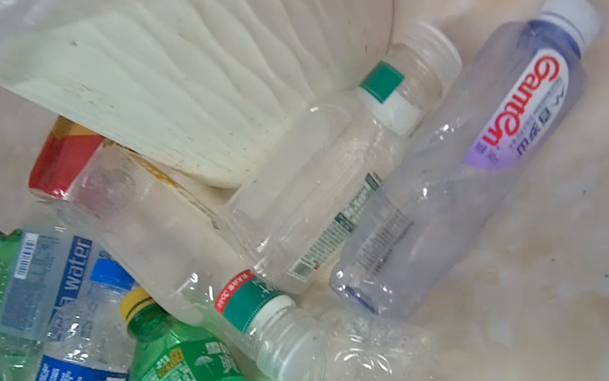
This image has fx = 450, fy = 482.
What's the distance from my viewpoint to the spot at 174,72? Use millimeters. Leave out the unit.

222

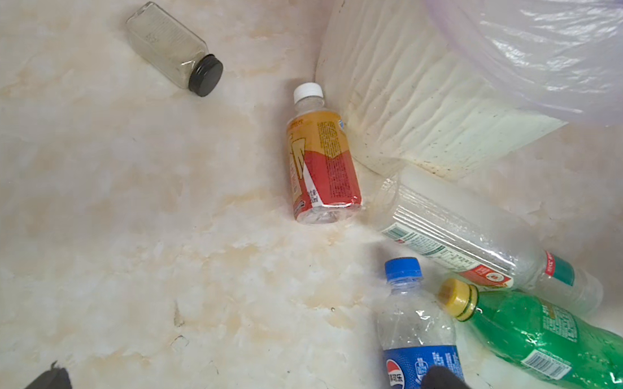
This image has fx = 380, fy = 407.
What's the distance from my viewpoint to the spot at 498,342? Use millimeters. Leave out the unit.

355

